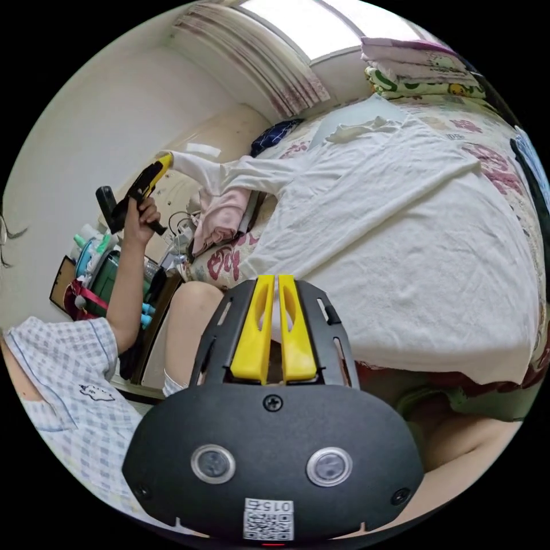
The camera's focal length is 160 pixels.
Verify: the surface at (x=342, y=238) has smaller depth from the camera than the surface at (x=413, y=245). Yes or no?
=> no
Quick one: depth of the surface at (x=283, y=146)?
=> approximately 126.7 cm
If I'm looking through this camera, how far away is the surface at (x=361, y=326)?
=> approximately 26.5 cm
